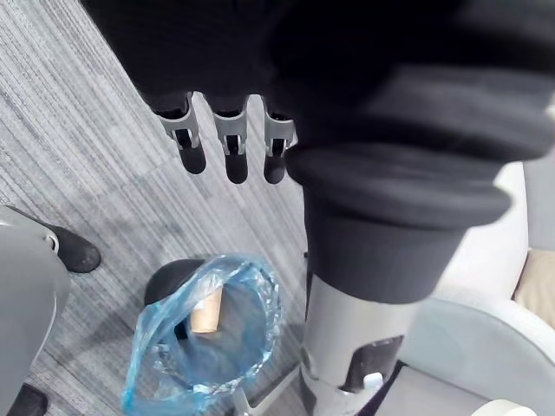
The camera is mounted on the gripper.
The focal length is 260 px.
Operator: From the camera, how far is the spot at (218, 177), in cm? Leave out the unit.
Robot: 66
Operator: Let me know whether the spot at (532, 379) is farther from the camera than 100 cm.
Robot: No.
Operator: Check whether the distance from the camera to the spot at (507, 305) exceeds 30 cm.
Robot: Yes.
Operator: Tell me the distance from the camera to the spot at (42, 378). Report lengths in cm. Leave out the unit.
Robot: 47
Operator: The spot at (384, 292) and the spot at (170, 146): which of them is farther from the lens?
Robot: spot at (170, 146)
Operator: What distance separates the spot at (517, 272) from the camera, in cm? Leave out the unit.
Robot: 76
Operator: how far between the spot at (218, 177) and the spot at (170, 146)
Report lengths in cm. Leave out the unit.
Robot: 13
